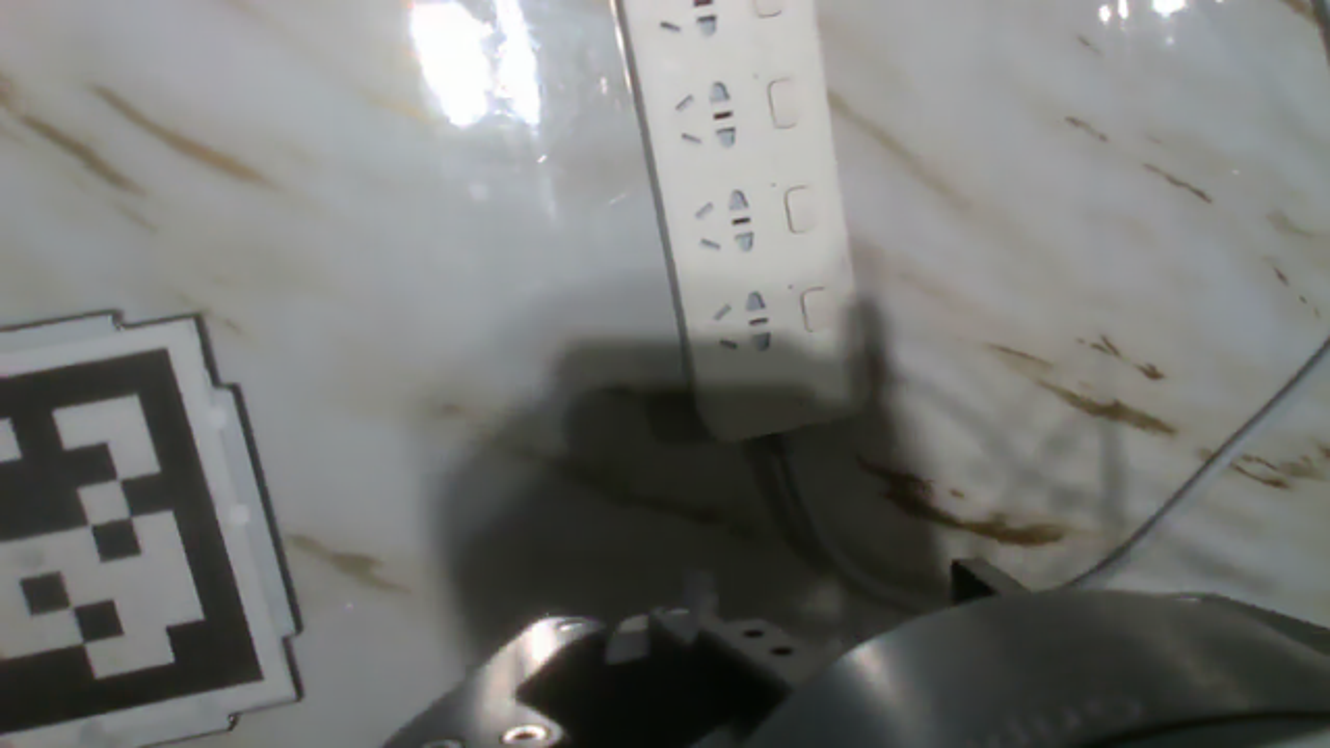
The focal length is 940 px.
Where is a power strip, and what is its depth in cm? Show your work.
Pixel: (722, 52)
Opposite edges: (664, 222), (841, 196)
Apparent size = sqrt((841 - 664)^2 + (222 - 196)^2) = 179 px
True size: about 7.4 cm
Depth = focal length * true size / apparent size = 940 * 7.4 / 179 = 38.9 cm
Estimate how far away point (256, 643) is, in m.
0.41
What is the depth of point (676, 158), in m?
0.37
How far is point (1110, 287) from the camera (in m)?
0.44
